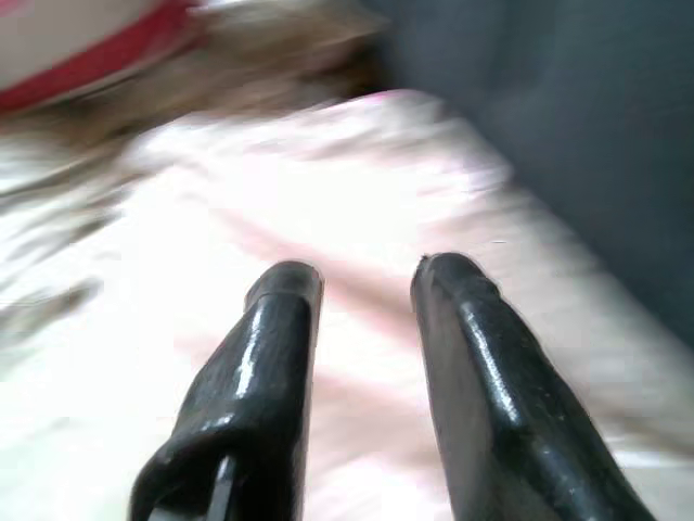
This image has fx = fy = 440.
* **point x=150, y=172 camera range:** 404 mm
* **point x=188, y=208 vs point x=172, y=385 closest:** Point x=172, y=385
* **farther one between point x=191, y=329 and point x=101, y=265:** Point x=101, y=265
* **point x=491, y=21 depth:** 393 mm
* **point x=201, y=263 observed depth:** 304 mm
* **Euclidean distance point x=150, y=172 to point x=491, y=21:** 339 mm
